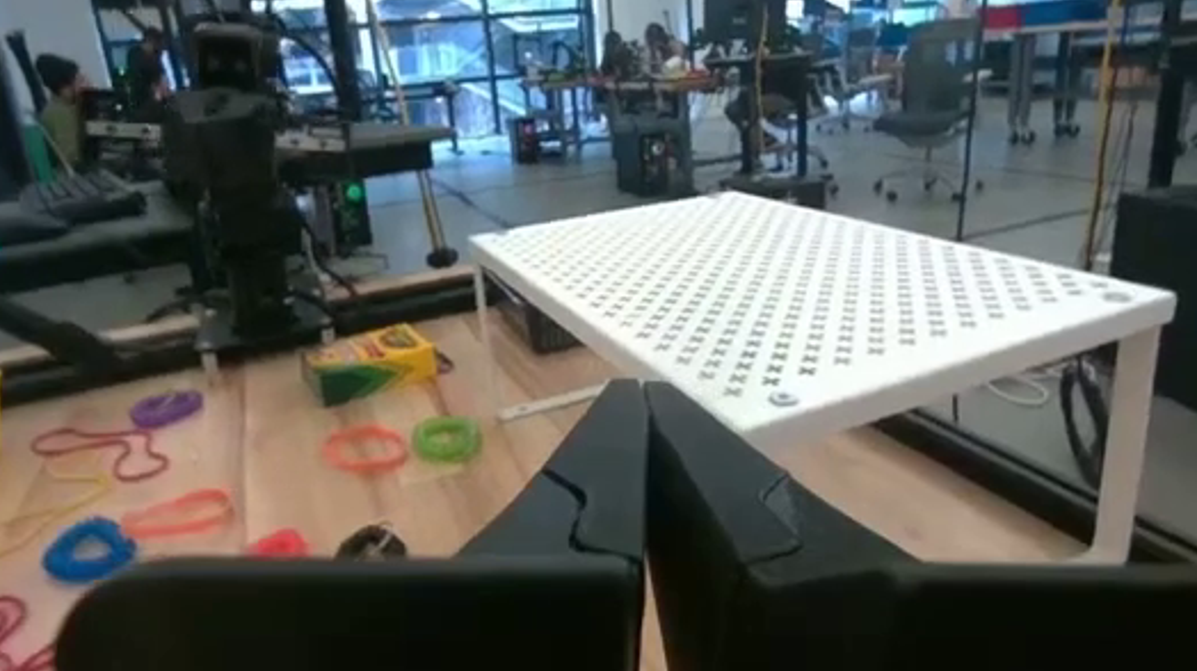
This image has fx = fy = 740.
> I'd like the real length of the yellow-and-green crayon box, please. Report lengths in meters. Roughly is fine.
Around 0.10 m, longest side.
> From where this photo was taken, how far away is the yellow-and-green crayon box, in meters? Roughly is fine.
It's about 0.60 m away.
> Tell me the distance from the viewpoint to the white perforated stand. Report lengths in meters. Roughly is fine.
The camera is 0.31 m from the white perforated stand.
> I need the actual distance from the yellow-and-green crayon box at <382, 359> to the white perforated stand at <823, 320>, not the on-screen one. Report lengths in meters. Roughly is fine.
Approximately 0.40 m.
